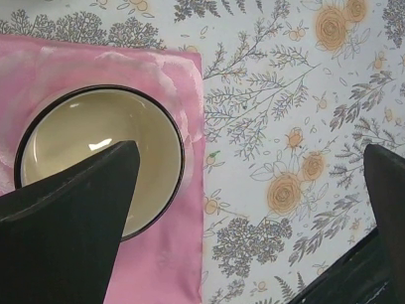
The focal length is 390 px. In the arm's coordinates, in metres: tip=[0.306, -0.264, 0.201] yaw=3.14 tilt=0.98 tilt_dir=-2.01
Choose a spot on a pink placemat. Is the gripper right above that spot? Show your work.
Pink placemat: at (3, 72)
Going straight down, the gripper lands at: (161, 130)
Error right in the picture ≈ -0.083 m
Error up in the picture ≈ 0.036 m
Picture right, in the arm's axes = (cos(yaw), sin(yaw)) = (cos(3.14), sin(3.14)) = (-1.000, 0.002)
Picture up, in the arm's axes = (-sin(yaw), cos(yaw)) = (-0.002, -1.000)
Move = error right × picture right + error up × picture up = -0.083 × (-1.000, 0.002) + 0.036 × (-0.002, -1.000) = (0.083, -0.036) m
New position = tip + move = (0.306, -0.264) + (0.083, -0.036) = (0.389, -0.300) m
Distance to move = √(0.083² + (-0.036)²) = 0.090 m
Lined up (within 0.02 m)? 0.090 ≥ 0.02, so no
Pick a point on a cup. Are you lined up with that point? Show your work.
Cup: at (62, 141)
Going straight down, the gripper lands at: (161, 130)
Error right in the picture ≈ -0.048 m
Error up in the picture ≈ -0.011 m
Picture right, in the arm's axes = (cos(yaw), sin(yaw)) = (cos(3.14), sin(3.14)) = (-1.000, 0.002)
Picture up, in the arm's axes = (-sin(yaw), cos(yaw)) = (-0.002, -1.000)
Move = error right × picture right + error up × picture up = -0.048 × (-1.000, 0.002) + (-0.011) × (-0.002, -1.000) = (0.048, 0.011) m
New position = tip + move = (0.306, -0.264) + (0.048, 0.011) = (0.354, -0.253) m
Distance to move = √(0.048² + 0.011²) = 0.049 m
Lined up (within 0.02 m)? 0.049 ≥ 0.02, so no
